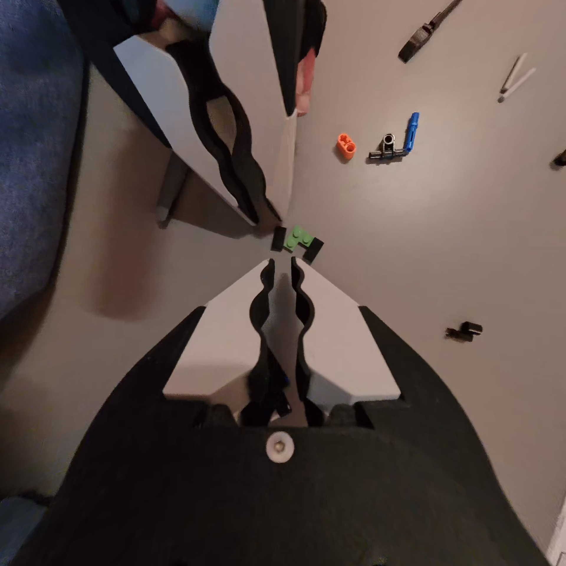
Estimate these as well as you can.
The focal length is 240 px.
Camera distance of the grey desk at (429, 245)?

6.3 in

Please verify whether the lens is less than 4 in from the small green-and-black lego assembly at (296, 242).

No

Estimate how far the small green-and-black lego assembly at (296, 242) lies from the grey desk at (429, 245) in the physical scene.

3.5 in

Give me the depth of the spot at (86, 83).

7.4 in

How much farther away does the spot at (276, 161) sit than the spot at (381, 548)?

3.3 in

